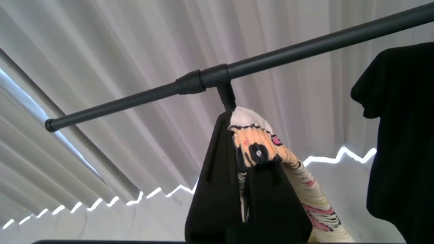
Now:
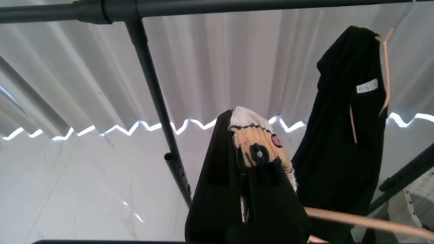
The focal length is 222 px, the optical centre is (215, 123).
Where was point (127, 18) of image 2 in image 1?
[220, 83]
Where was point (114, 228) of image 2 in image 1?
out of view
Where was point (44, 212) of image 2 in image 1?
out of view
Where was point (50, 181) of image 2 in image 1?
out of view
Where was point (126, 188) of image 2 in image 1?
out of view
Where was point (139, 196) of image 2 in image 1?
out of view
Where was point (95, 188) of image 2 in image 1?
out of view
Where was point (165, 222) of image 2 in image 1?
out of view
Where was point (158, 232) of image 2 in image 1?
out of view
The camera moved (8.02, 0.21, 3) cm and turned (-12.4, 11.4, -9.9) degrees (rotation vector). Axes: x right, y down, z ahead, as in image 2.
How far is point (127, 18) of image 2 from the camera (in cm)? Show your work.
Match in image 1: (220, 83)
Lens distortion: small
With the camera's turn undone = (220, 83) rotated by (12.4, -11.4, 9.9) degrees = (186, 27)
Shift in x = 186 - 127 = 59 px
Pixels from centre = 186 - 215 = -29 px
Depth = (focal length × move right - pixels from centre × move ahead) / shift = (222 × 8.02 - (-29) × 3) / 59 = (1780.44 - (-87)) / 59 = 1867.44 / 59 = 31.7 cm
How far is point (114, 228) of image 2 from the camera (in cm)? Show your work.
Match in image 1: out of view, so can't triangulate
Depth by eye ≈ 117.2 cm
